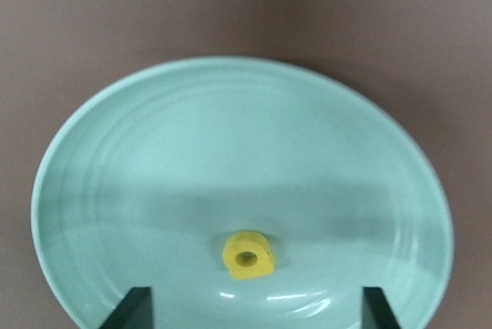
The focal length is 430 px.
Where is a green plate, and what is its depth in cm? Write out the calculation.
Pixel: (148, 157)
Opposite edges: (31, 229), (451, 229)
Apparent size = 451 - 31 = 420 px
Actual size: about 19.5 cm
Depth = focal length * actual size / apparent size = 430 * 19.5 / 420 = 20.0 cm
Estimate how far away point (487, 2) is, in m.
0.175
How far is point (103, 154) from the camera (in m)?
0.203
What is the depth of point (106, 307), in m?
0.234
